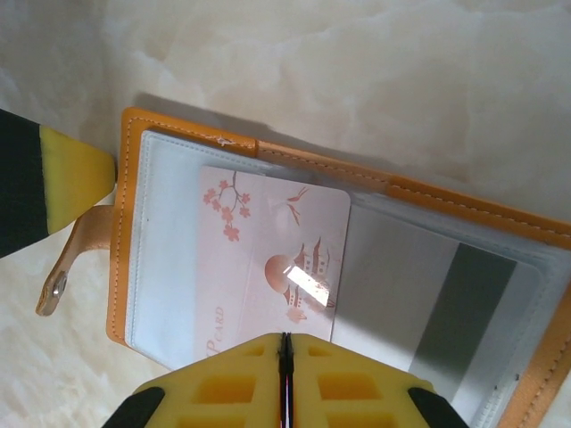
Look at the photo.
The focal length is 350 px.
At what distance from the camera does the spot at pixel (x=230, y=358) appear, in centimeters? Approx. 7.5 centimeters
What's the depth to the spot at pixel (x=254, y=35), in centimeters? Approx. 11.2 centimeters
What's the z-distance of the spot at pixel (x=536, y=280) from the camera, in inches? Approx. 3.7 inches
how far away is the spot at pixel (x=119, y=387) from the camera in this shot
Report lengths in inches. Approx. 7.1 inches
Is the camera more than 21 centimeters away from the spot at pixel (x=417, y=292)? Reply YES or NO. NO
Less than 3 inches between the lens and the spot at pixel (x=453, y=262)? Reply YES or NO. NO
